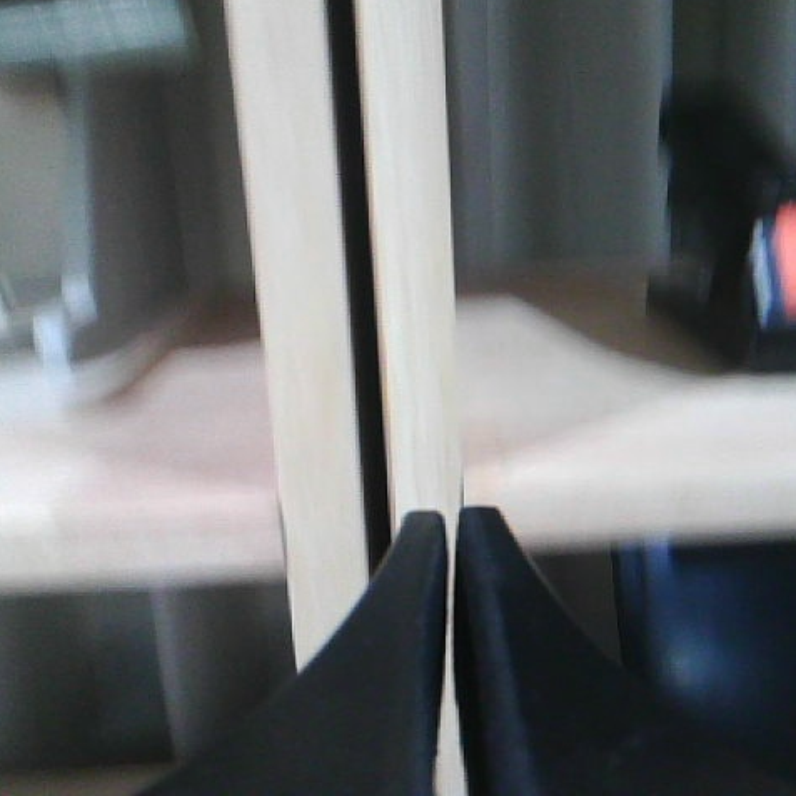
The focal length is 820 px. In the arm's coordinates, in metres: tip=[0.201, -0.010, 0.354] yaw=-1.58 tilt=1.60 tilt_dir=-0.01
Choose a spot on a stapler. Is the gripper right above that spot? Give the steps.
Stapler: pixel (763, 279)
Going straight down, the gripper lands at: (451, 561)
Gap right in the image ≈ 0.105 m
Gap up in the image ≈ 0.157 m
Image right, in the arm's axes = (cos(yaw), sin(yaw)) = (cos(-1.58), sin(-1.58)) = (-0.009, -1.000)
Image up, in the arm's axes = (-sin(yaw), cos(yaw)) = (1.000, -0.009)
Move = gap right · image right + gap up · image up = 0.105 · (-0.009, -1.000) + 0.157 · (1.000, -0.009) = (0.156, -0.106) m
Goal = tip + move = (0.201, -0.010) + (0.156, -0.106) = (0.357, -0.116) m
Distance to move = √(0.156² + (-0.106)²) = 0.189 m
Lined up (within 0.02 m)? 0.189 ≥ 0.02, so no
